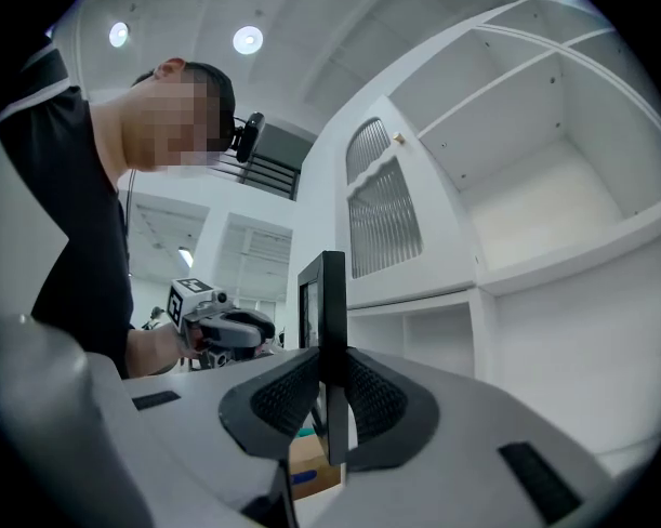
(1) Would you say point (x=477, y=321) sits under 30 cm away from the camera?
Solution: Yes
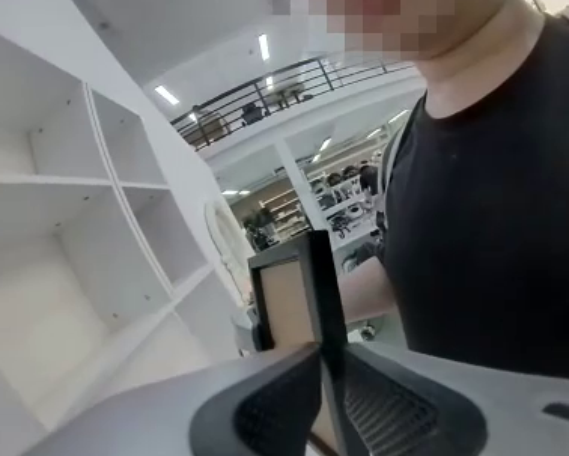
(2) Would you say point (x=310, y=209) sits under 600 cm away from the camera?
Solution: Yes
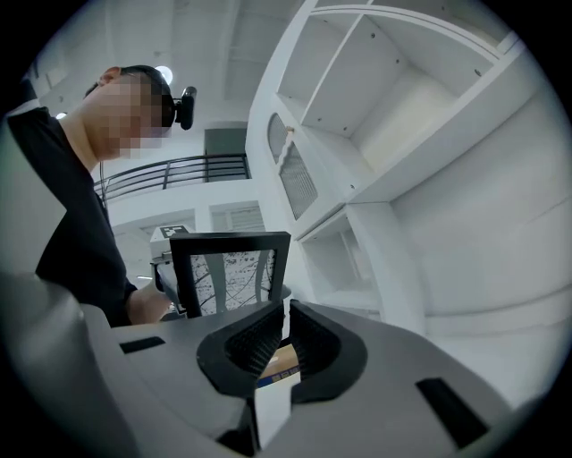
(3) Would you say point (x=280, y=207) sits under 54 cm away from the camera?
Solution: No
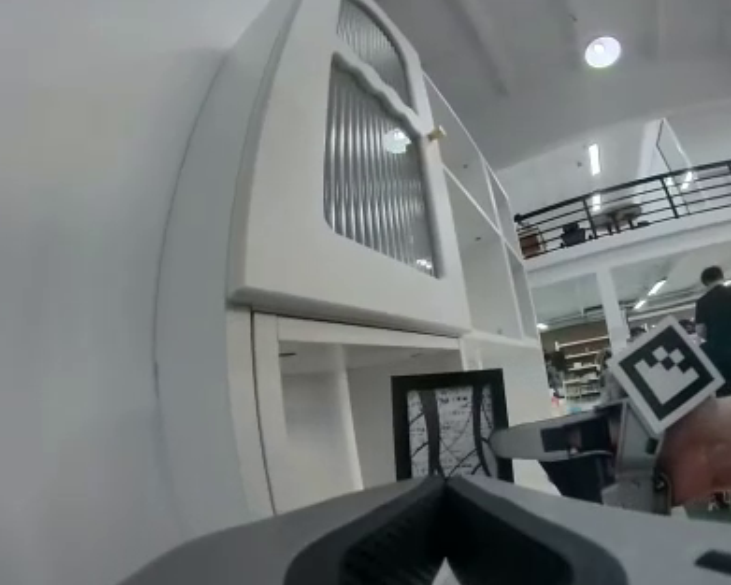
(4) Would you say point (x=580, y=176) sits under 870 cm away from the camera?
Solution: Yes
